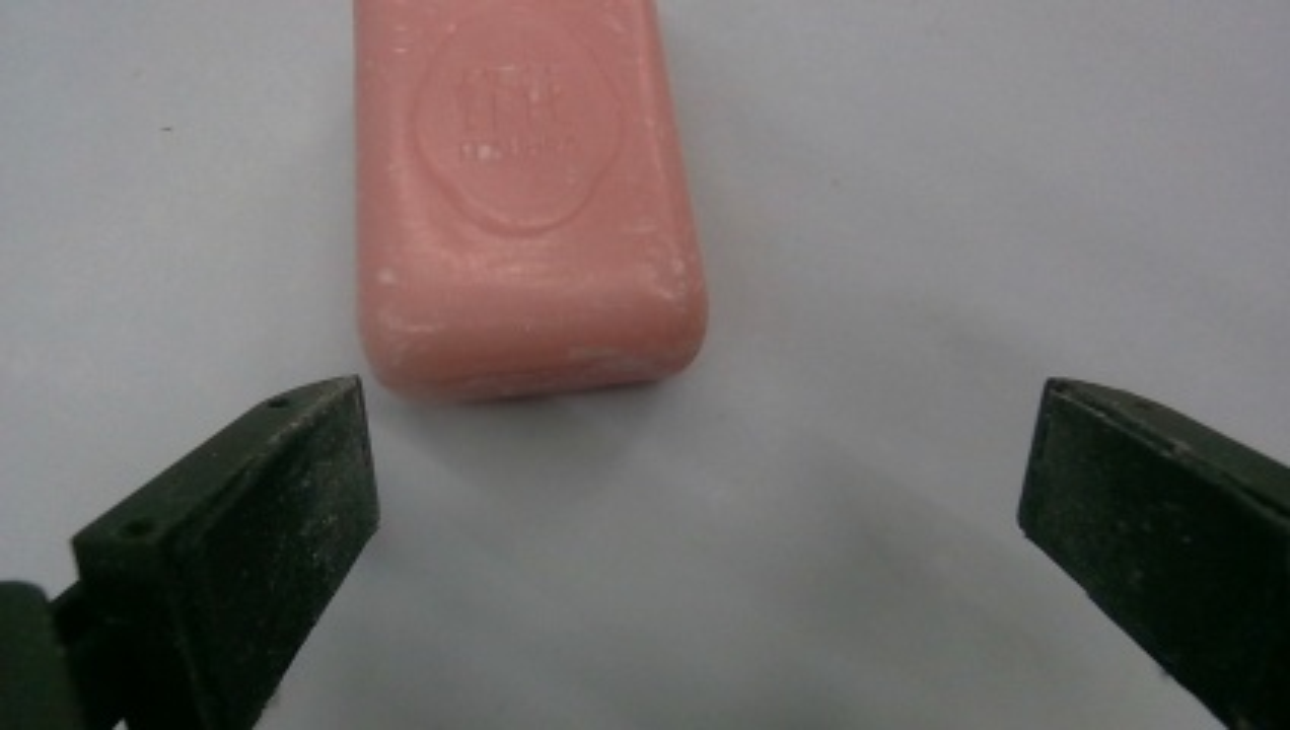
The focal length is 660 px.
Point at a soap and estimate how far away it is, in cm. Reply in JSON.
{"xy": [524, 184], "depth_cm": 9.5}
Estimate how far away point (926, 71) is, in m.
0.141
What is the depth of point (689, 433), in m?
0.115
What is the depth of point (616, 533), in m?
0.109
